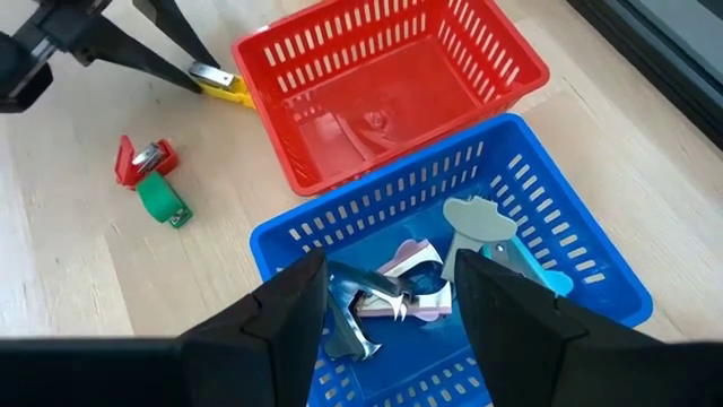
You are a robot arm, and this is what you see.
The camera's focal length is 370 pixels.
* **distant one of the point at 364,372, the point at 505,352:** point at 364,372
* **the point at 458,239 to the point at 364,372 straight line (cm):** 9.3
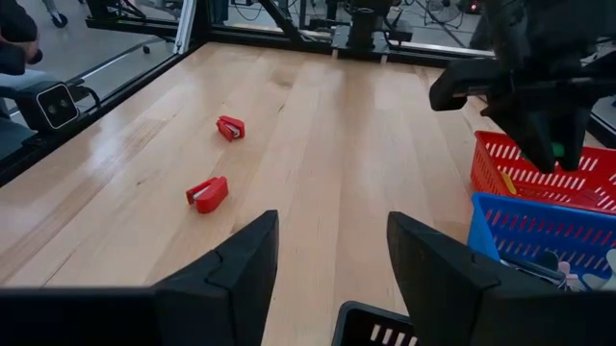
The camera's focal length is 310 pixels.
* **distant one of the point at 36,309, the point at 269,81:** point at 269,81
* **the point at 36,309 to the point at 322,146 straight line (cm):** 37.1
